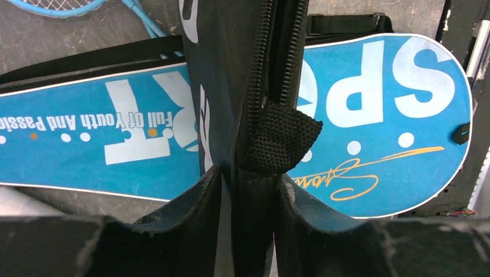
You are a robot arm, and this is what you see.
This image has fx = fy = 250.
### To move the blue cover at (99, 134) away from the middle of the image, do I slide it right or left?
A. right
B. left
B. left

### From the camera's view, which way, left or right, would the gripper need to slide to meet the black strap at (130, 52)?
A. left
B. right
A. left

